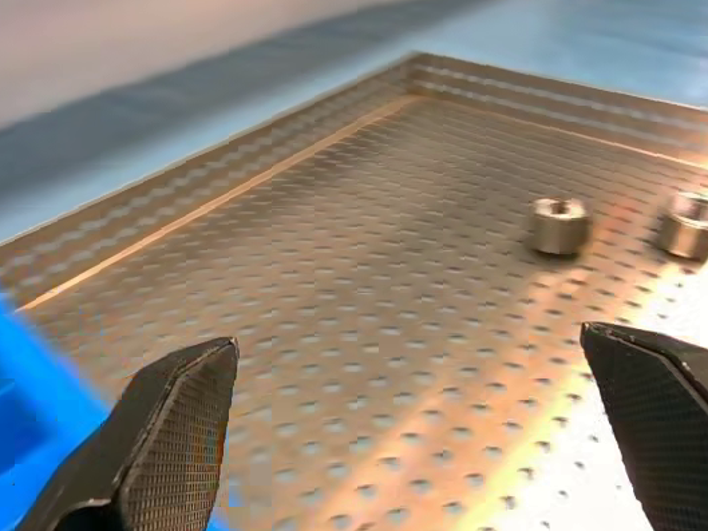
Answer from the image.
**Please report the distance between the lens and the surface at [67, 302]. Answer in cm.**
28.2cm.

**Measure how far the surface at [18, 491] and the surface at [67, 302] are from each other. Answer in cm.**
11.2cm.

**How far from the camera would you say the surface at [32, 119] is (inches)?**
18.0in.

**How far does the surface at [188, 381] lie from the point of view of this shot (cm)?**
8.0cm.

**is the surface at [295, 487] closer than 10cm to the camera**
No.

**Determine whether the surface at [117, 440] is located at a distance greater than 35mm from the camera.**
Yes.

